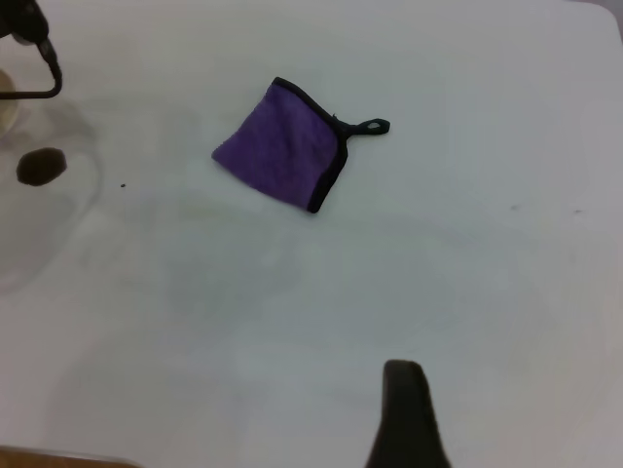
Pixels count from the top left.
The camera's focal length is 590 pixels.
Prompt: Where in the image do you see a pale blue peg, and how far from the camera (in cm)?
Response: I can't see the pale blue peg here.

Prompt: Give a pixel on a rag, and its distance along the optical axis in cm.
Response: column 282, row 147, 59.0 centimeters

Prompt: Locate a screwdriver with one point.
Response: I can't tell, because I don't see any screwdriver.

Prompt: Camera-to-point at column 132, row 122 range?
Response: Somewhere near 60.5 centimeters.

